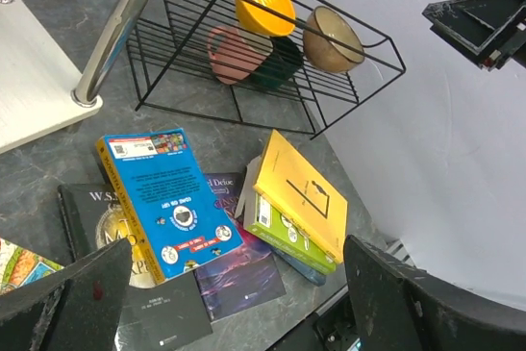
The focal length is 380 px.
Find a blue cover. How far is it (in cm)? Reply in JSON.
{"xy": [189, 234], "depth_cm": 49.1}
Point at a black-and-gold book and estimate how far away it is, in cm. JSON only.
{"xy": [163, 316], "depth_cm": 44.3}
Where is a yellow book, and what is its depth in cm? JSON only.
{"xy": [288, 182], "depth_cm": 62.6}
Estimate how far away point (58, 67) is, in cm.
45.9
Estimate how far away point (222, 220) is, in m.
0.530
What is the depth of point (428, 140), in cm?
80.7
